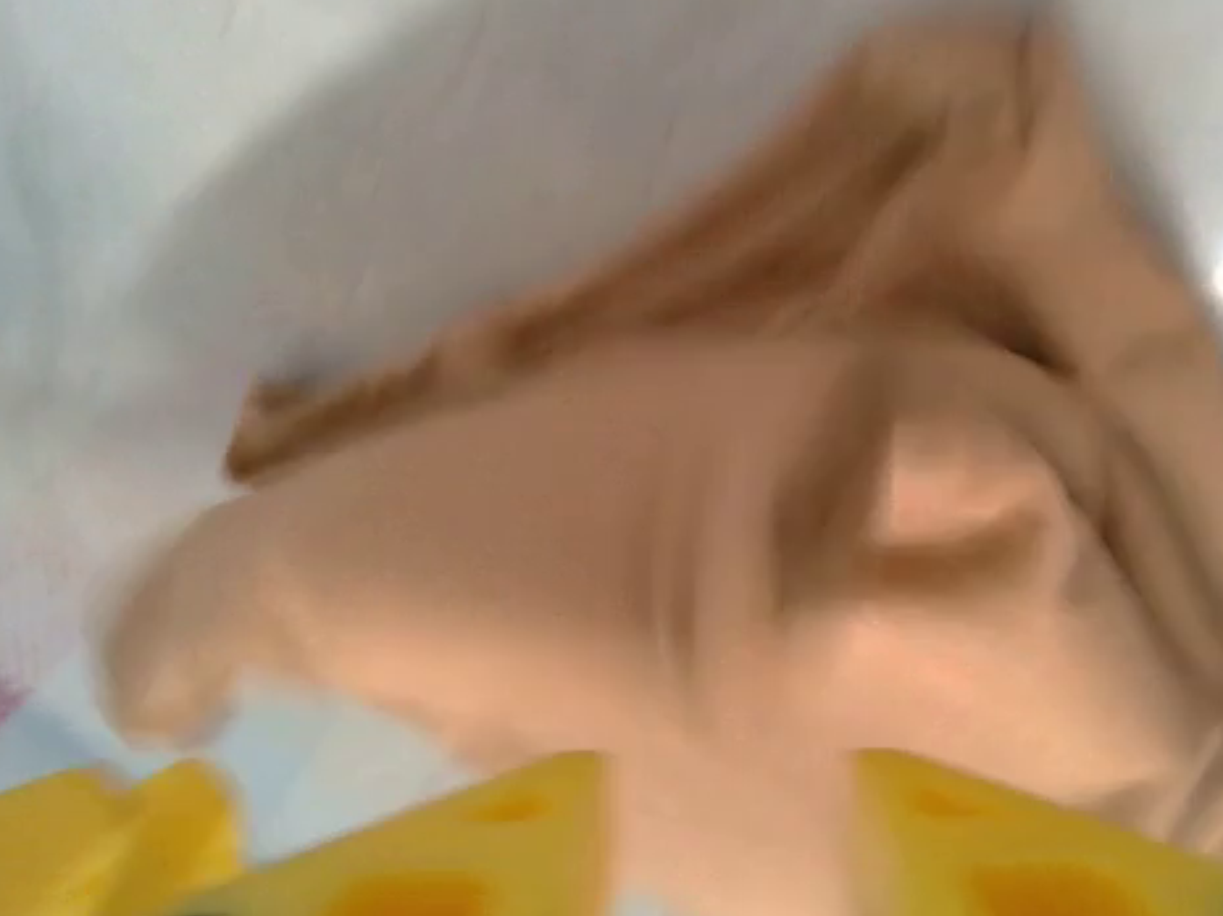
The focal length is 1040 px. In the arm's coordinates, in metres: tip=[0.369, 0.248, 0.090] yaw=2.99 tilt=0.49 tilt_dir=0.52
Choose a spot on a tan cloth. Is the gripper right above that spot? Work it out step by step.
Tan cloth: at (887, 456)
Going straight down, the gripper lands at: (895, 402)
Error right in the picture ≈ 0.001 m
Error up in the picture ≈ -0.005 m
Picture right, in the arm's axes = (cos(yaw), sin(yaw)) = (cos(2.99), sin(2.99)) = (-0.989, 0.151)
Picture up, in the arm's axes = (-sin(yaw), cos(yaw)) = (-0.151, -0.989)
Move = error right × picture right + error up × picture up = 0.001 × (-0.989, 0.151) + (-0.005) × (-0.151, -0.989) = (0.000, 0.005) m
New position = tip + move = (0.369, 0.248) + (0.000, 0.005) = (0.369, 0.253) m
Distance to move = √(0.000² + 0.005²) = 0.005 m
Lined up (within 0.02 m)? 0.005 < 0.02, so yes
